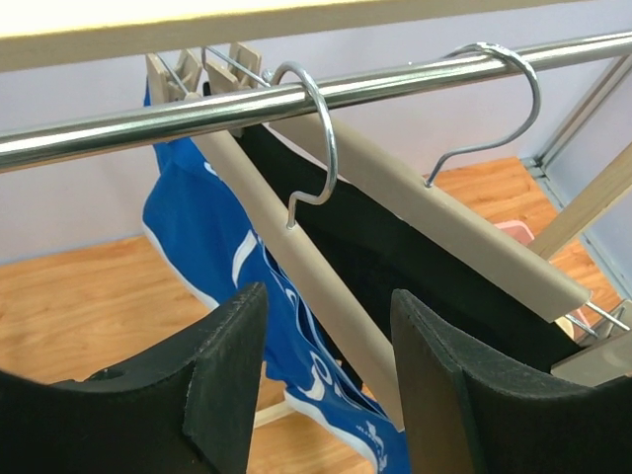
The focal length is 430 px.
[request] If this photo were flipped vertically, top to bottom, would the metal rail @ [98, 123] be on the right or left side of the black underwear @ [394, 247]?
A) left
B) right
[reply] A
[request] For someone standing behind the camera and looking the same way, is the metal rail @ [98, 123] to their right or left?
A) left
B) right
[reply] A
